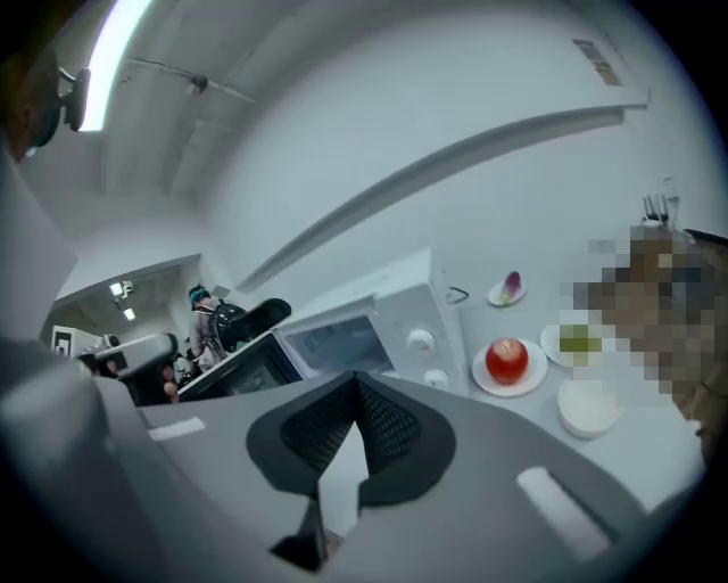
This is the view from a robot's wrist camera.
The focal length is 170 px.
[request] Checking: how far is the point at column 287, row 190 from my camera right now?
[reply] 131.9 cm
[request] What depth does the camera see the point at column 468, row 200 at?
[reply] 103.1 cm
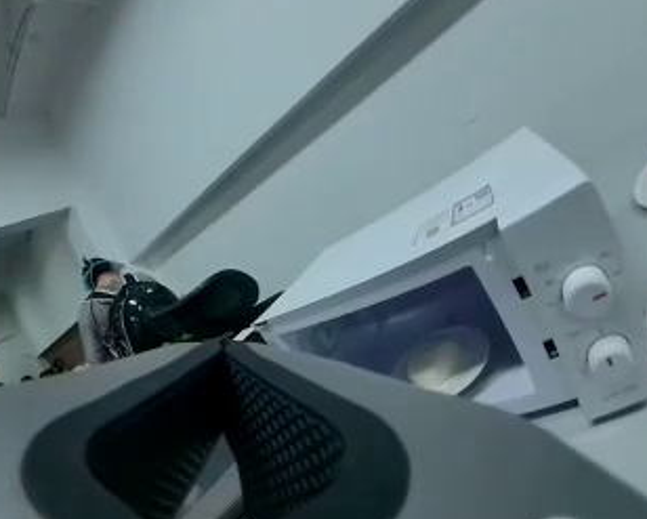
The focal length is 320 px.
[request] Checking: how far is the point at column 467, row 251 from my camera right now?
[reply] 29.8 cm
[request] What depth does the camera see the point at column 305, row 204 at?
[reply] 158.9 cm
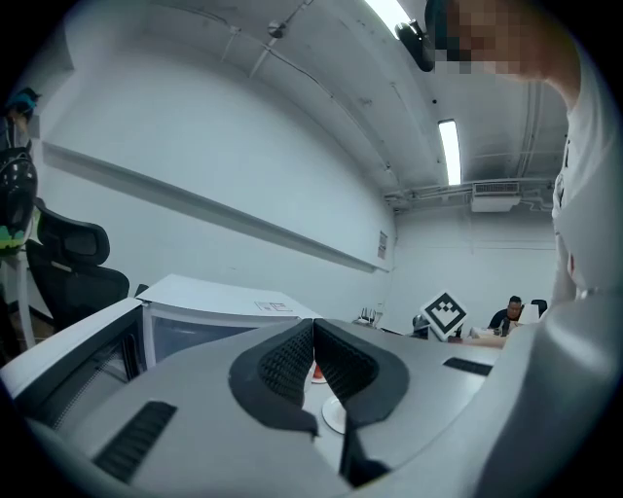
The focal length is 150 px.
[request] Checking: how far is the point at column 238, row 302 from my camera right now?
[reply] 35.2 cm
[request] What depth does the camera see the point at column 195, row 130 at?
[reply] 84.0 cm
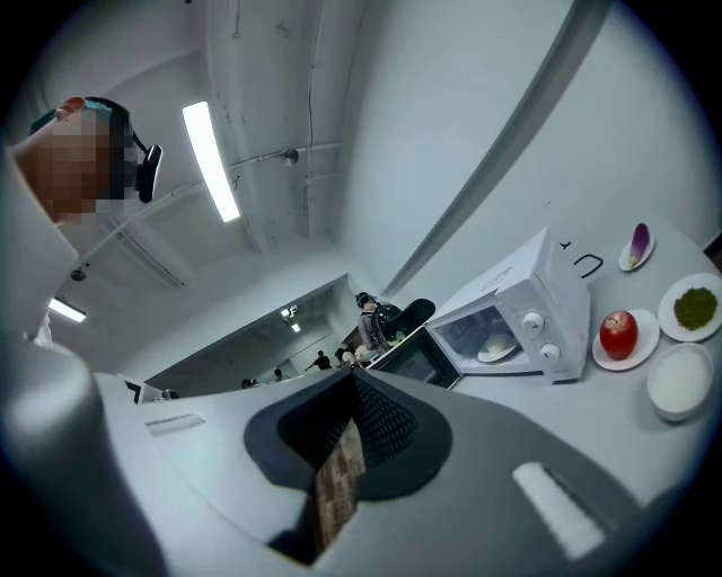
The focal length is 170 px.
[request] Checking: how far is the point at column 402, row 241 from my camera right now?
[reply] 182.6 cm
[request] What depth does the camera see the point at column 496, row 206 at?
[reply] 98.5 cm
